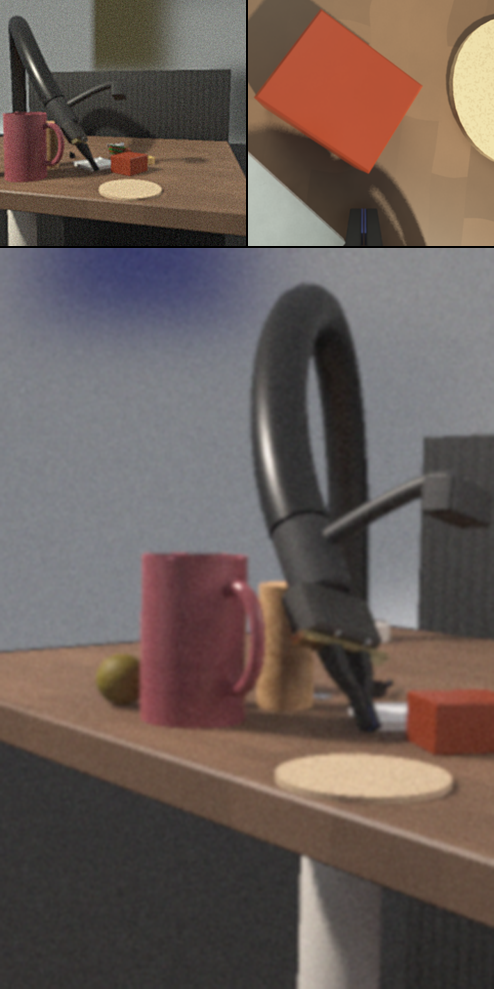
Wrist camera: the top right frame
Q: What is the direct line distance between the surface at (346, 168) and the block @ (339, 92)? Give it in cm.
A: ~4.8 centimeters.
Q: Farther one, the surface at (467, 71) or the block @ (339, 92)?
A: The surface at (467, 71).
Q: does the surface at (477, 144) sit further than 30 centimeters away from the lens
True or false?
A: False.
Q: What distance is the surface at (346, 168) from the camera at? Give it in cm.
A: ~13.6 centimeters.
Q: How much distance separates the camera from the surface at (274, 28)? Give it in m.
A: ~0.131 meters.
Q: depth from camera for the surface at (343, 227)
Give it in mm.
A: ~133 millimeters.
